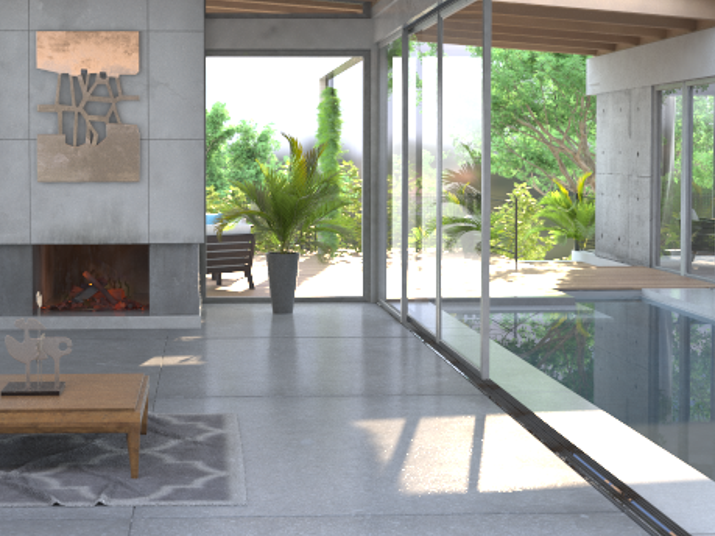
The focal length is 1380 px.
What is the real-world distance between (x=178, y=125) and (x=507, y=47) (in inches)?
408

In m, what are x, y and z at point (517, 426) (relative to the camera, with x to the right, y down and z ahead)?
(0.92, 0.91, 8.12)

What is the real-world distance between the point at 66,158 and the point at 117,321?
1.55 m

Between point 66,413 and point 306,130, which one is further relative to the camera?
point 306,130

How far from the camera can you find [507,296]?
15184 millimetres

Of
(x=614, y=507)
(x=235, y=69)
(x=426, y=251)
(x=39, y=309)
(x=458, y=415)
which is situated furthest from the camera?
(x=235, y=69)

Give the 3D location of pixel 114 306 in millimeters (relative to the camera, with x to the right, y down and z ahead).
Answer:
(-2279, 359, 12857)

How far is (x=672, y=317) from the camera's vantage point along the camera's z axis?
14109mm

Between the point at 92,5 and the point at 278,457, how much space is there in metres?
6.27

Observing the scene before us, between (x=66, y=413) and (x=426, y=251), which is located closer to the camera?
(x=66, y=413)

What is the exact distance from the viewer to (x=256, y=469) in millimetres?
6917

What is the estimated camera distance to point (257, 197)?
1401cm

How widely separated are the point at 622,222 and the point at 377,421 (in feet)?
41.9

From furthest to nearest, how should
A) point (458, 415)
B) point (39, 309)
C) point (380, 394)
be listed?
point (39, 309) > point (380, 394) > point (458, 415)

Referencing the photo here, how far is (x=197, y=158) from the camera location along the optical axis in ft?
40.5

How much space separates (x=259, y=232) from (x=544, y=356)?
3.34 m

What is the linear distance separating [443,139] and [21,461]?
529 cm

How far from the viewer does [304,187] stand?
13872 mm

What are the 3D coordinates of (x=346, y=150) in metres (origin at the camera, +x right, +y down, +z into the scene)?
(-0.12, -1.25, 14.66)

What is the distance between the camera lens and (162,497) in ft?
20.7

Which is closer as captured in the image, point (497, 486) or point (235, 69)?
point (497, 486)

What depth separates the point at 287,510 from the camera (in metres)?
6.15

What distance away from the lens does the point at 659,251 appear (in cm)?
1893
